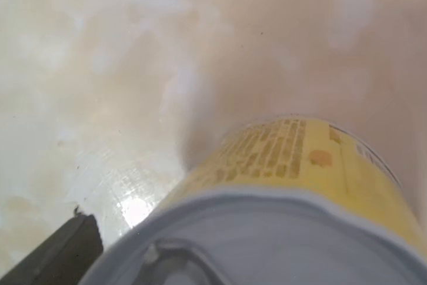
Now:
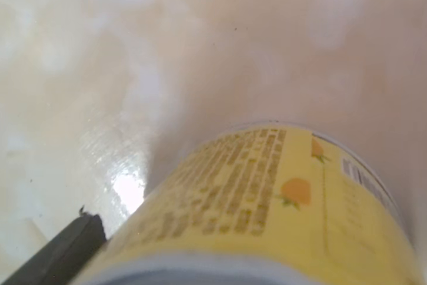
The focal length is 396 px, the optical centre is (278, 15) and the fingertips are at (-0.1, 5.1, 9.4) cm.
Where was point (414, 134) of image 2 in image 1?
[418, 125]
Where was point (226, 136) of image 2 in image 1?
[253, 125]
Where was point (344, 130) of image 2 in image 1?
[356, 123]
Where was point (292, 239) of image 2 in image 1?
[321, 182]
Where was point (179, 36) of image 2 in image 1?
[211, 39]
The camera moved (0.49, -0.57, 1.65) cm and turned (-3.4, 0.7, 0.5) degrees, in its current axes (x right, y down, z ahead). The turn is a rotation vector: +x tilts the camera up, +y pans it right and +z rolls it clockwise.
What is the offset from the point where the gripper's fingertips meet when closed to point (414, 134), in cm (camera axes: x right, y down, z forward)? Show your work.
Match in image 1: (418, 125)
Lens distortion: small
With the camera's turn undone = (418, 125) rotated by (3.4, -0.7, -0.5) degrees = (411, 98)
Shift in y = 98 - 134 = -36 px
Pixels from centre = 98 - 15 = 83 px
Depth = (focal length * move down - pixels from centre * move ahead) / shift = (396 * (-0.57) - 83 * 1.65) / (-36) = (-225.72 - 136.95) / (-36) = -362.67 / (-36) = 10.1 cm
Right of the camera ~ 3.5 cm
Down from the camera ~ 2.8 cm
Offset = (right, down, depth) - fingertips = (3.5, 2.8, 10.1) - (-0.1, 5.1, 9.4) = (3.6, -2.3, 0.7) cm
Would the fingertips close on that exact spot? no
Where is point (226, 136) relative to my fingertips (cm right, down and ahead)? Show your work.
Match in image 1: (253, 125)
Lens distortion: small
With the camera's turn undone = (253, 125) rotated by (3.4, -0.7, -0.5) degrees = (249, 100)
Shift in y = 100 - 136 = -36 px
Pixels from centre = 100 - 15 = 85 px
Depth = (focal length * move down - pixels from centre * move ahead) / shift = (396 * (-0.57) - 85 * 1.65) / (-36) = (-225.72 - 140.25) / (-36) = -365.97 / (-36) = 10.2 cm
Right of the camera ~ -1.3 cm
Down from the camera ~ 2.9 cm
Offset = (right, down, depth) - fingertips = (-1.3, 2.9, 10.2) - (-0.1, 5.1, 9.4) = (-1.2, -2.2, 0.8) cm
Would the fingertips close on that exact spot? no
